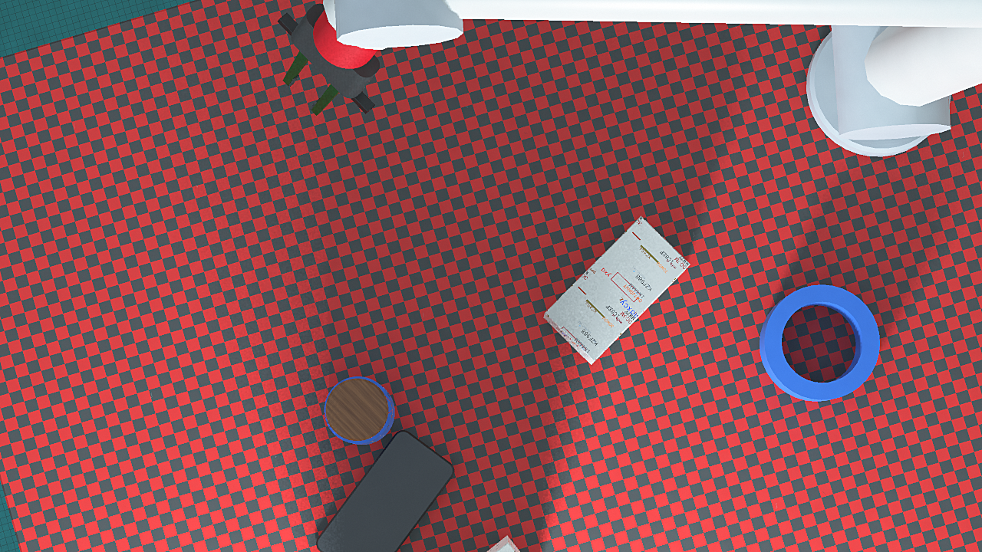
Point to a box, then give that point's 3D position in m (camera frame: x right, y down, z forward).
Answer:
(616, 290), at (0.116, 0.013, 2.442)

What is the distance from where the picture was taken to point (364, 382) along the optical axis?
240.6cm

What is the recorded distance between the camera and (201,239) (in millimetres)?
2522

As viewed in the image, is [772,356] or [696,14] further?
[772,356]

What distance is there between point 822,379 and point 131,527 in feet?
2.208

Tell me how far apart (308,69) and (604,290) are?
0.364m

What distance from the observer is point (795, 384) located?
2462 mm

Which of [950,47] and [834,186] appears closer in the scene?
[950,47]

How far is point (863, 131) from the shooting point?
241.5 cm

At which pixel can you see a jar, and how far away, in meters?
(359, 410), 2.404 meters

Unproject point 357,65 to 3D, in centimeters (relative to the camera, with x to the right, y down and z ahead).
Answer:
(-11.4, -18.1, 226.1)

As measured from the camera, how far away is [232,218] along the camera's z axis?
99.35 inches

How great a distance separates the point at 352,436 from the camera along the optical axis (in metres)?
2.403

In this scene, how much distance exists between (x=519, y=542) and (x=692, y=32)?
1.696 feet

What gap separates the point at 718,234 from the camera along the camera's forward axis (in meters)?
2.521

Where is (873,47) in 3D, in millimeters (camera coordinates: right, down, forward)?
(347, -208, 2386)

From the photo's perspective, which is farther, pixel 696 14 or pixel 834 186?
pixel 834 186

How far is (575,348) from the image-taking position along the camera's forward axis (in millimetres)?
2506

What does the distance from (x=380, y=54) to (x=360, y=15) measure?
16.56 inches
